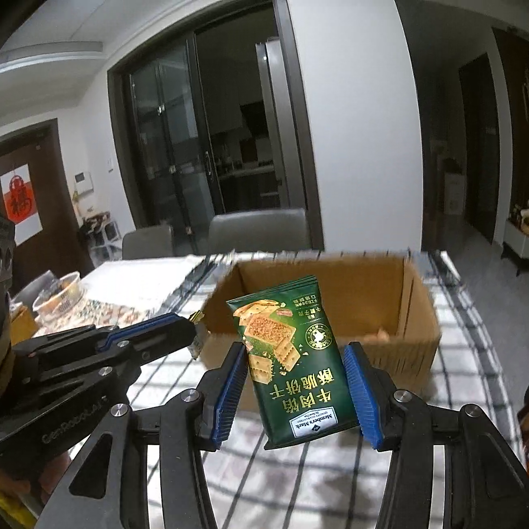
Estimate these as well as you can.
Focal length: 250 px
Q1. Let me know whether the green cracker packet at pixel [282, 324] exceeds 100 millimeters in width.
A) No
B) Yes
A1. A

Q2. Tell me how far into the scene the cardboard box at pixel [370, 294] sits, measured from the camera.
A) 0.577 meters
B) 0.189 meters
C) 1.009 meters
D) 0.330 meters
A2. D

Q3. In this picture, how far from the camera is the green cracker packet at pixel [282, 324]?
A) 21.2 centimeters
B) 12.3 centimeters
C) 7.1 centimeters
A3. B

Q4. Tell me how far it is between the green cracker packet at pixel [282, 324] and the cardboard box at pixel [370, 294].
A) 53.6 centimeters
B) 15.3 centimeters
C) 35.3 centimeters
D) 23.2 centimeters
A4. D

